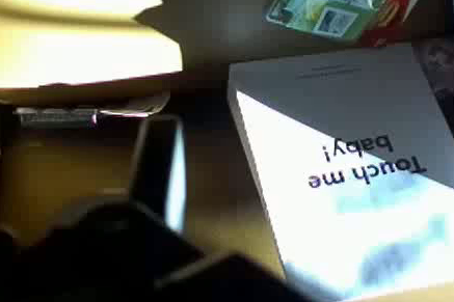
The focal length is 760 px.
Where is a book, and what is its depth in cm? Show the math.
Location: (385, 223)
Opposite edges: (263, 200), (453, 138)
Size in pixels = √((453 - 263)² + (200 - 138)²) = 200 px
Actual size ≈ 22.6 cm
Depth = focal length · actual size / size in pixels = 760 · 22.6 / 200 = 85.9 cm
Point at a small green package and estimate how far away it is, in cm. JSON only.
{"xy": [330, 0], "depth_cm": 86.5}
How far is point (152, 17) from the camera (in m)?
0.851
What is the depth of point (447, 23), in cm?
90.9
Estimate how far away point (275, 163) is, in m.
0.824
